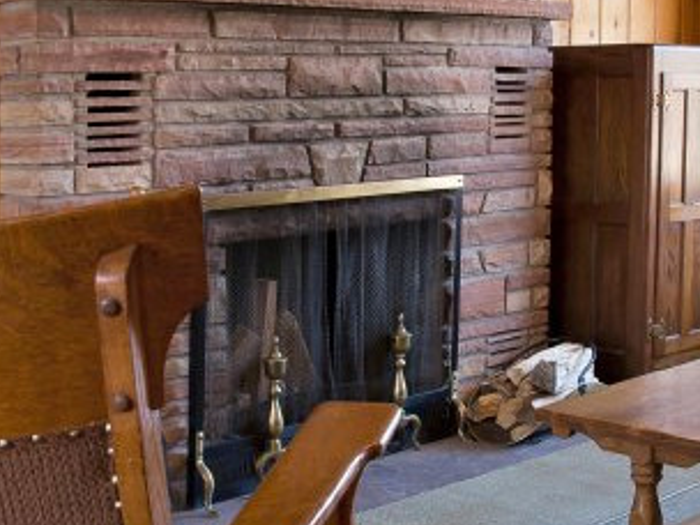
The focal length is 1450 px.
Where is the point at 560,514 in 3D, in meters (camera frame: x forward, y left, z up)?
(3.68, -0.54, -0.64)

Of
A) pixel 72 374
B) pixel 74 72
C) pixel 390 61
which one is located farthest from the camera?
pixel 390 61

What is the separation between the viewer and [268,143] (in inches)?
157

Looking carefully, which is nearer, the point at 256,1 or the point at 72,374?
the point at 72,374

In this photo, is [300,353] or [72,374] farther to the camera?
[300,353]

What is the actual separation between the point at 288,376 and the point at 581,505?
0.89 m

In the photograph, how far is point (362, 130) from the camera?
4.26m

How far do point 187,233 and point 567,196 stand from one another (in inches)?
155

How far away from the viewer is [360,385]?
168 inches

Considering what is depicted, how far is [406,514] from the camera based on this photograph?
371cm

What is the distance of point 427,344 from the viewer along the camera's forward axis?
14.7 feet

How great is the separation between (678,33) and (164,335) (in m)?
4.83

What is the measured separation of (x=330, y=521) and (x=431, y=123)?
2745mm

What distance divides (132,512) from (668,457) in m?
1.85

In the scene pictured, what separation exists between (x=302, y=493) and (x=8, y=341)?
531 mm

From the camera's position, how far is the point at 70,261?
1.16 meters

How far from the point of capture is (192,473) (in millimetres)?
3774

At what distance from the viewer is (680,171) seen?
4.91 metres

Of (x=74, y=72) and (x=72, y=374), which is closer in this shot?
(x=72, y=374)

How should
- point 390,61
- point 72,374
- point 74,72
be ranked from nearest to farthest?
point 72,374, point 74,72, point 390,61

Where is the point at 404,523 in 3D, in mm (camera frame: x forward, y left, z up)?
(3629, -137, -653)

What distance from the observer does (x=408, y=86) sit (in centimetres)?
437

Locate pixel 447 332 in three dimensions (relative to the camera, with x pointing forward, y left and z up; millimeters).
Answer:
(4526, -308, -220)
